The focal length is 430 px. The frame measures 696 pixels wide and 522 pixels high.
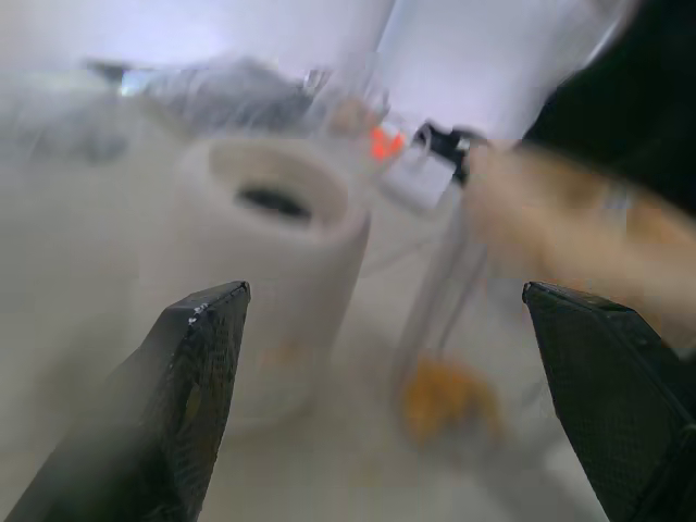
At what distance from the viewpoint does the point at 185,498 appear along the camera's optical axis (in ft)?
0.201

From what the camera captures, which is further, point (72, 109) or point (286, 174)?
point (72, 109)

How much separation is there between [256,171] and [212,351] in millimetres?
180

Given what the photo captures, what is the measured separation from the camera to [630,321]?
72 millimetres

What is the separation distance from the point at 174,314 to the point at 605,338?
0.072 metres

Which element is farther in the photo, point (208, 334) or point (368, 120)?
point (368, 120)

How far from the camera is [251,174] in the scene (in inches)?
9.29

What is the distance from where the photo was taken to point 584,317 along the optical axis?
0.078m

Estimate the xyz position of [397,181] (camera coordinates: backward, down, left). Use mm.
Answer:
(-596, -111, -69)

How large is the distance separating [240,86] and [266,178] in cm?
38.5

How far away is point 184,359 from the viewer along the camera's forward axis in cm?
6.2

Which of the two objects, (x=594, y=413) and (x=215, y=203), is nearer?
(x=594, y=413)

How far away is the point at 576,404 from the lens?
79 mm

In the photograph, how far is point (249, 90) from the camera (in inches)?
22.37

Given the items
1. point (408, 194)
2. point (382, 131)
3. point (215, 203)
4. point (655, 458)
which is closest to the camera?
point (655, 458)

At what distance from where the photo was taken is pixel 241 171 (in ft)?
0.760

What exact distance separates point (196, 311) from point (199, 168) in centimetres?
14.7

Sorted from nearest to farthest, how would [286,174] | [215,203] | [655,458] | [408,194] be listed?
[655,458], [215,203], [286,174], [408,194]

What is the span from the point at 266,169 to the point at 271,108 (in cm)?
37.4

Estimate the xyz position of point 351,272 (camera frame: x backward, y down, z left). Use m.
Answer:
(-0.235, 0.006, -0.002)

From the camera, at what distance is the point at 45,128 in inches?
15.02

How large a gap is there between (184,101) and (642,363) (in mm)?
555

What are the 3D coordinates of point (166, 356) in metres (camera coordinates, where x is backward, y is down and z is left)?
(-0.061, 0.014, 0.026)
